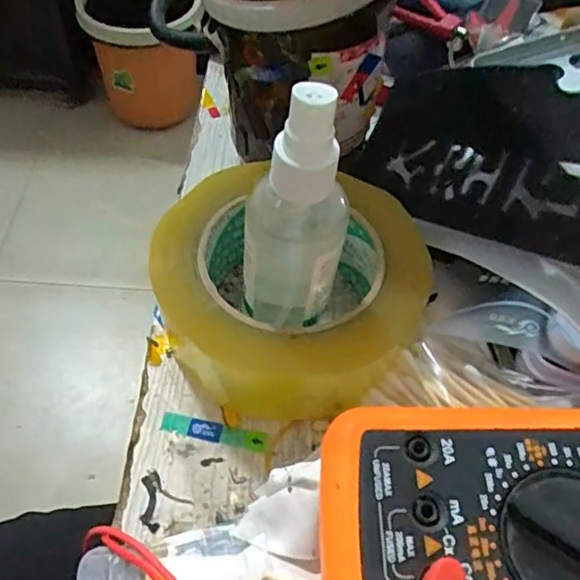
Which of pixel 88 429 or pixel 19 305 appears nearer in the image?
pixel 88 429

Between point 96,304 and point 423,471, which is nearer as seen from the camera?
point 423,471

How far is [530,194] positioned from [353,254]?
0.087 meters

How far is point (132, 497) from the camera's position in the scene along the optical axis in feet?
0.793

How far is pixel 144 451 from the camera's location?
252 millimetres

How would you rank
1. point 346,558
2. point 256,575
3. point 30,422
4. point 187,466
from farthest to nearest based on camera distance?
point 30,422, point 187,466, point 256,575, point 346,558

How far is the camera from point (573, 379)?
0.244 metres

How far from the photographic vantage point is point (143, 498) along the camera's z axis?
0.795 ft

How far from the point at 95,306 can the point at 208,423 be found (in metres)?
0.938

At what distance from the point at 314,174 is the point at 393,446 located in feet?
0.300

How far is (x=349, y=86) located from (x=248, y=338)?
5.31 inches

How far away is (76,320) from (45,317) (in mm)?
57

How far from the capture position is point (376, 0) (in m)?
0.248

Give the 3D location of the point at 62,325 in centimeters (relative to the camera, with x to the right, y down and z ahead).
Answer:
(-42.9, 6.6, 109.4)

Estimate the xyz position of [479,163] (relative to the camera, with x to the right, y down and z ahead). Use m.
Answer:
(0.089, -0.059, 0.272)

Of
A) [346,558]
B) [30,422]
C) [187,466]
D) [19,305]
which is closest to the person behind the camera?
[346,558]

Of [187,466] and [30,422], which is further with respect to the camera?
[30,422]

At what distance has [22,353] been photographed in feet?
3.416

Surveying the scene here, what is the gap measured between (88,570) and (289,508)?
3.14 inches

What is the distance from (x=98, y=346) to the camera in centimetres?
109.1

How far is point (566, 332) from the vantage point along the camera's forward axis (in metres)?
0.236

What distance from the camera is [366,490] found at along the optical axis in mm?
179

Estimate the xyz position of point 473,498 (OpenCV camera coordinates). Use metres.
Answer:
(0.056, 0.064, 0.178)
